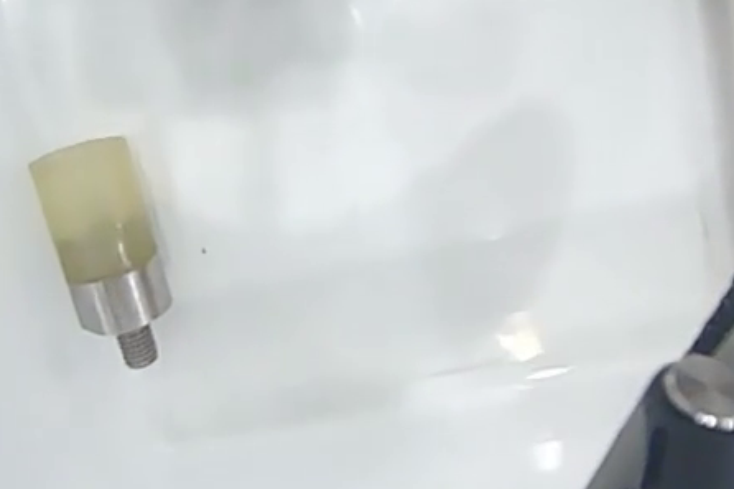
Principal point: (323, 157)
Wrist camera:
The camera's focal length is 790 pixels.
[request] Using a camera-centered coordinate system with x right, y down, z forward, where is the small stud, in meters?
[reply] -0.051, 0.024, 0.203
